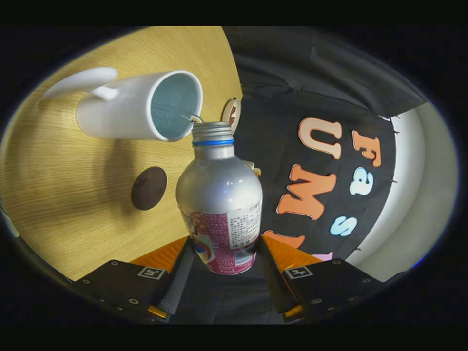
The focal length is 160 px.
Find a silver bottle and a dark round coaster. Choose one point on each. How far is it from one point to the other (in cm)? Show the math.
Silver bottle: at (220, 195), depth ≈ 9.8 cm
Dark round coaster: at (148, 188), depth ≈ 26.9 cm
Gap in the image plane ≈ 13.6 cm
Depth gap = 26.9 - 9.8 = 17.1 cm
Total distance = √(gap in the image plane² + depth gap²) = √(13.6² + 17.1²) = 21.8 cm
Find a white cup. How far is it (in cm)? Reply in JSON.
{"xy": [135, 107], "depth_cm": 8.6}
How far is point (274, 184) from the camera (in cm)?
84.0
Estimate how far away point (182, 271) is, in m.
0.09
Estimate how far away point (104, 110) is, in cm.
8.8
